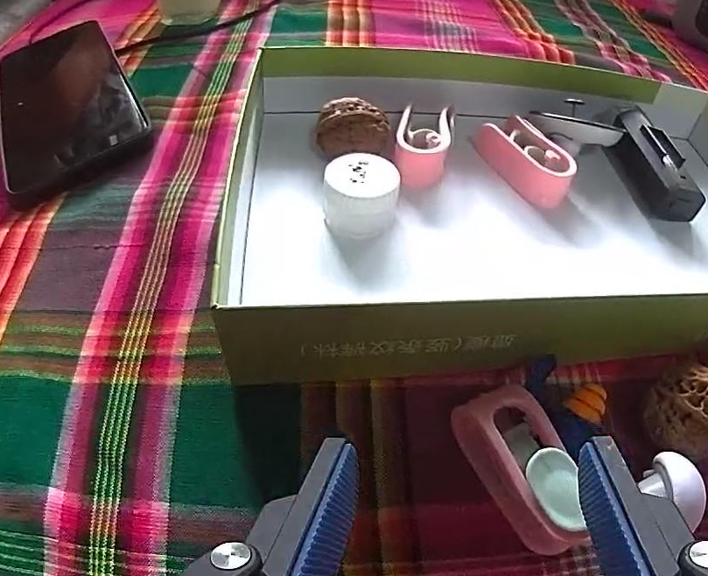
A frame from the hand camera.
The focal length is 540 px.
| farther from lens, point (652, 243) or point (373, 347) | Point (652, 243) |
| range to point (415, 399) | 15.5 cm |
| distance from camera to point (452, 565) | 12.4 cm |
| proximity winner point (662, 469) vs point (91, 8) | Point (662, 469) |
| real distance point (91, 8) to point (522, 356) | 42.4 cm |
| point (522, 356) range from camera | 15.3 cm |
